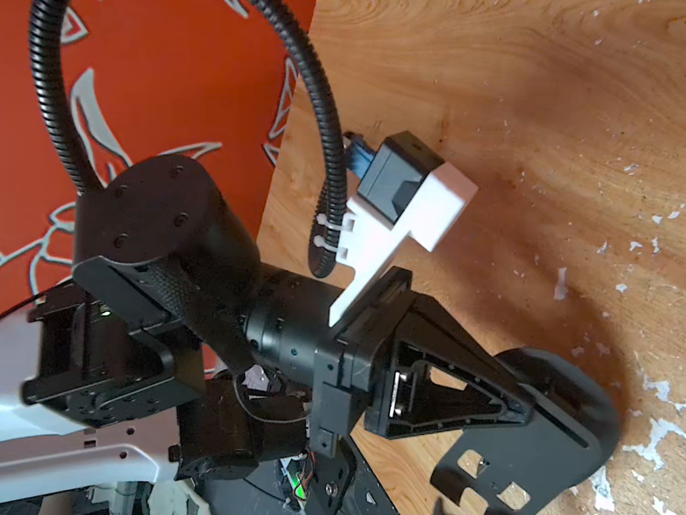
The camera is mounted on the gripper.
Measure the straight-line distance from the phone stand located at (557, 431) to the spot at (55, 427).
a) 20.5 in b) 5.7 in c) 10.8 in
c
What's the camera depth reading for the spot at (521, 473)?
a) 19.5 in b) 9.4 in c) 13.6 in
b
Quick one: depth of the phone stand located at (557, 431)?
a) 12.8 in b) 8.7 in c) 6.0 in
b
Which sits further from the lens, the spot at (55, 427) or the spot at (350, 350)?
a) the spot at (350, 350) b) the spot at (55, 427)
b
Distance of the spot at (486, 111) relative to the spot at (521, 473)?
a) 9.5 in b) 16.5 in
a
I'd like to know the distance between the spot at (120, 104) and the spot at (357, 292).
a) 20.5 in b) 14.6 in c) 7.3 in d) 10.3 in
a
